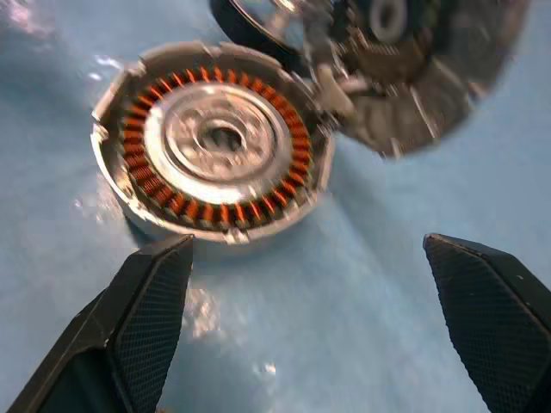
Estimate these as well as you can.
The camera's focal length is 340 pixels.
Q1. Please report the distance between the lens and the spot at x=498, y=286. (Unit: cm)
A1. About 7.0 centimeters

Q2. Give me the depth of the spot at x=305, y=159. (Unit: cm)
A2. About 14.9 centimeters

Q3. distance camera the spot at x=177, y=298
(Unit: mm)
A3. About 88 millimeters

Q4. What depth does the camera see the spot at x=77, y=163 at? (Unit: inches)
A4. About 6.0 inches

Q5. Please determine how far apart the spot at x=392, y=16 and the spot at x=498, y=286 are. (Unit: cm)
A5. About 9.2 centimeters

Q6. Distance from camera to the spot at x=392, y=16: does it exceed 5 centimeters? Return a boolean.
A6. True

